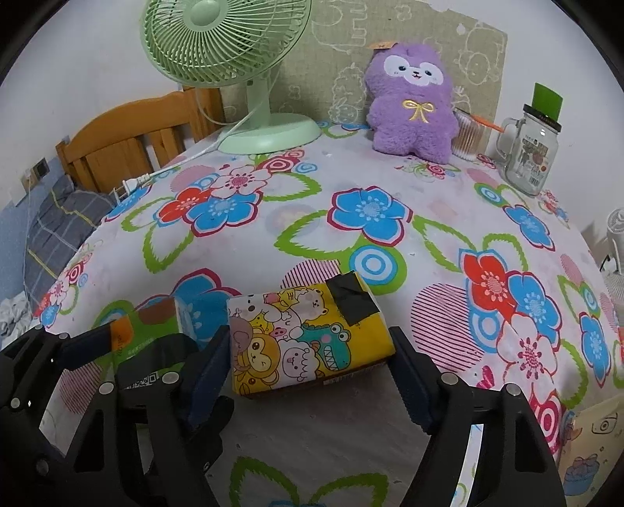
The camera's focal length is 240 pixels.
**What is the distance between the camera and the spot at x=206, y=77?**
Roughly 0.202 m.

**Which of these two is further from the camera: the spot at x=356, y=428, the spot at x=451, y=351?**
The spot at x=451, y=351.

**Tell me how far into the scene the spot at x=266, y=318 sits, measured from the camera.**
Roughly 0.114 m.

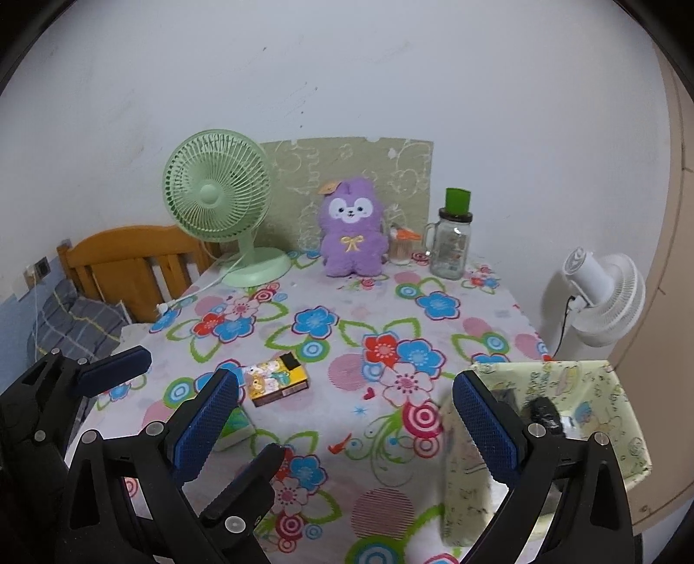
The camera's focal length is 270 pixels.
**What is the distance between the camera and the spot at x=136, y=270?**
Roughly 0.714 m.

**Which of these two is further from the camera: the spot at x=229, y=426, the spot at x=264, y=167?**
The spot at x=264, y=167.

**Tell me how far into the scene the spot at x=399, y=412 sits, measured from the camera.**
Roughly 0.287 m.

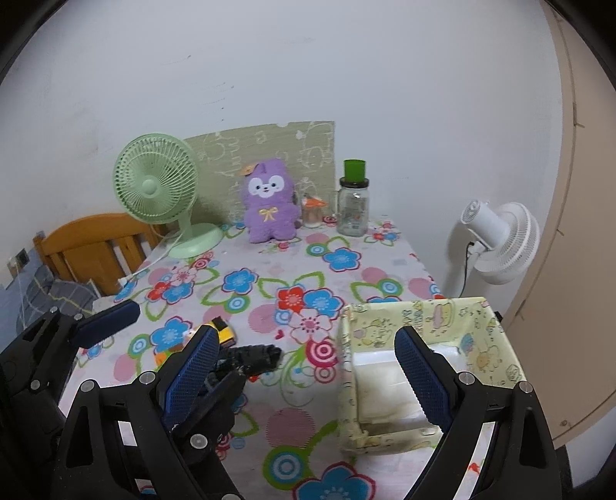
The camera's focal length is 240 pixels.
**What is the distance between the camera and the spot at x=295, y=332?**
Roughly 0.358 m.

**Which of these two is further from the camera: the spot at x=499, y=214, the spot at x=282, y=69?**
The spot at x=499, y=214.

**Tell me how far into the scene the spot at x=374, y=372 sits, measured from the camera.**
Roughly 0.269 m.

